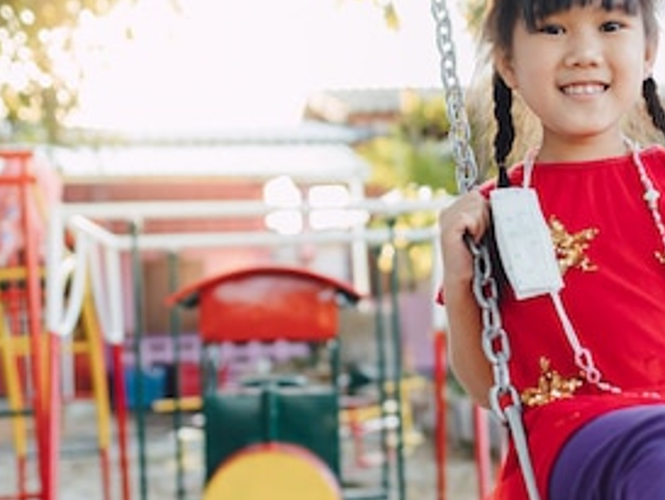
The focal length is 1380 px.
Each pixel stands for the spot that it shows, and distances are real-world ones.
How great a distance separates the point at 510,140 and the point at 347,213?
3.62 metres

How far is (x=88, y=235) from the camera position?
5.66 meters

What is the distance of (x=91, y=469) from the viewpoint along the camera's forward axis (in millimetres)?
9392

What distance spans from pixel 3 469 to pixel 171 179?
4.53m

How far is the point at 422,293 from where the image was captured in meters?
12.5

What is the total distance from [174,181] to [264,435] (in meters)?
8.51

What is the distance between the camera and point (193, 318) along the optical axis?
564 inches

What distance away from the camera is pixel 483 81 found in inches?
83.7

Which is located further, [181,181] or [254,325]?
[181,181]

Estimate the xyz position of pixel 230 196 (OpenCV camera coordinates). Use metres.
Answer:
(-1.05, -0.55, 14.38)

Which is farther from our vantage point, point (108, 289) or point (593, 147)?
point (108, 289)

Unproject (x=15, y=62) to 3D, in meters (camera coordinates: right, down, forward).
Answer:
(-2.12, -1.25, 9.51)

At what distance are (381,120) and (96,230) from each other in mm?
8520

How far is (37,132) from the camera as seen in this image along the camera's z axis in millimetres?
10386

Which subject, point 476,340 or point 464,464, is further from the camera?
point 464,464

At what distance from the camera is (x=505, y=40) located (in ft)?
6.47

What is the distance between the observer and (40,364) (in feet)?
15.8

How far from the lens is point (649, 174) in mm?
1956

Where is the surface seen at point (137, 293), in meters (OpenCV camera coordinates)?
(-0.73, 0.17, 5.20)

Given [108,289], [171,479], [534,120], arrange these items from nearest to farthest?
1. [534,120]
2. [108,289]
3. [171,479]

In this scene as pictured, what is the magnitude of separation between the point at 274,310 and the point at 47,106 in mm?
4927

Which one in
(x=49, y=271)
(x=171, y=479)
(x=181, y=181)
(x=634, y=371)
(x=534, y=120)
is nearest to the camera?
(x=634, y=371)

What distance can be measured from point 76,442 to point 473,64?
29.7 ft
